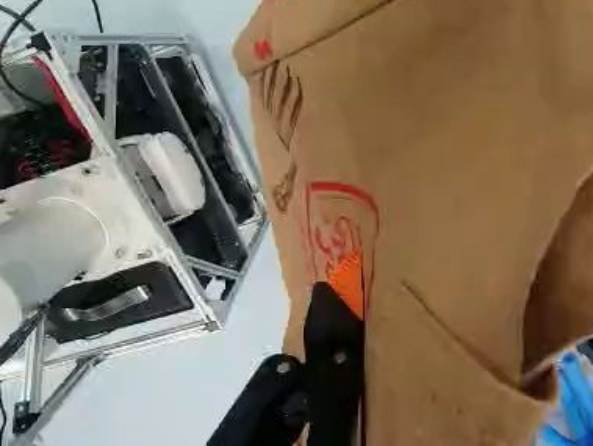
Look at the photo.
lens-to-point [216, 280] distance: 83.1 cm
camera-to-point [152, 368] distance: 166.3 cm
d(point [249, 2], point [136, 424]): 180.2 cm
